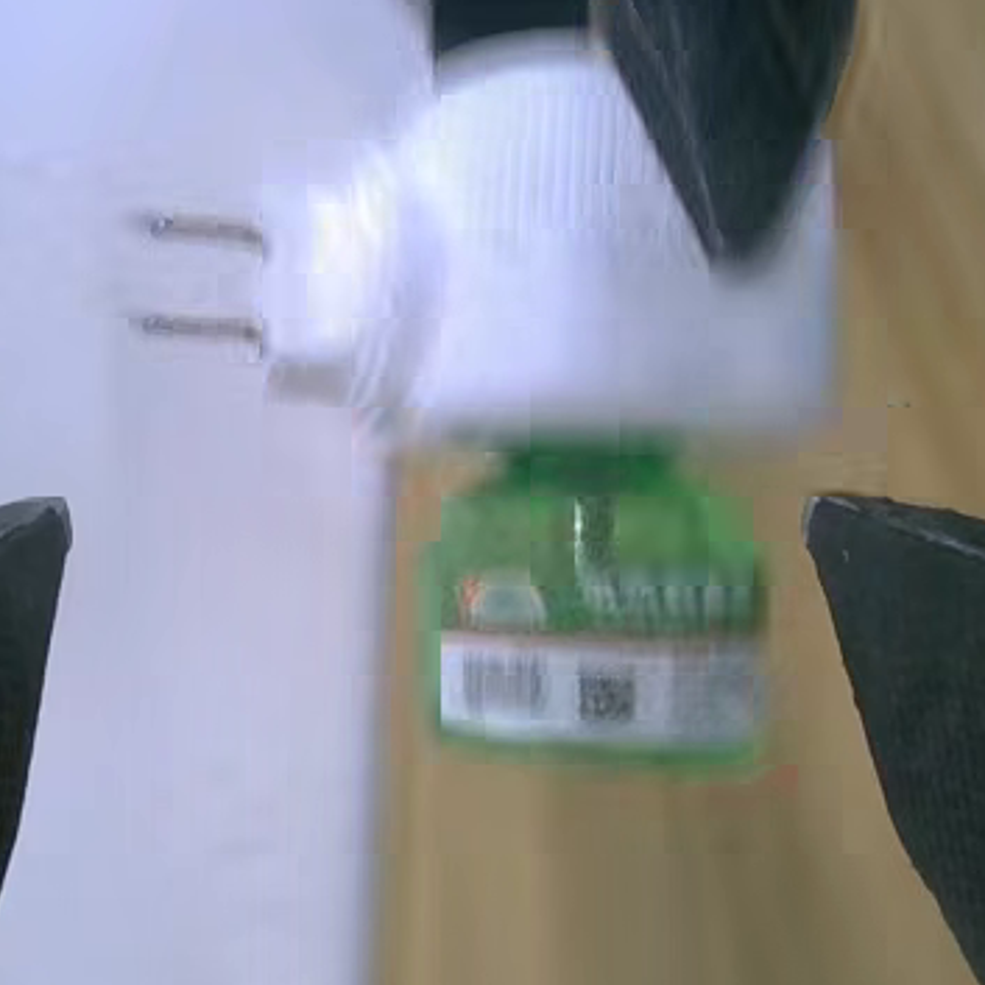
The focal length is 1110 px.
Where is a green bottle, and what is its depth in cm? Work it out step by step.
Location: (598, 634)
Edge pixels: (424, 597), (764, 607)
Size in pixels = √((764 − 424)² + (607 − 597)²) = 340 px
True size ≈ 3.4 cm
Depth = focal length × true size ÷ size in pixels = 1110 × 3.4 ÷ 340 = 11.1 cm
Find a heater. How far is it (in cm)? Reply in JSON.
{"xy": [632, 246], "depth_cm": 10.5}
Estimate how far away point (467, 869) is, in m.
0.332
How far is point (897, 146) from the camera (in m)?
0.379
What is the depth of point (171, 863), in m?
0.286
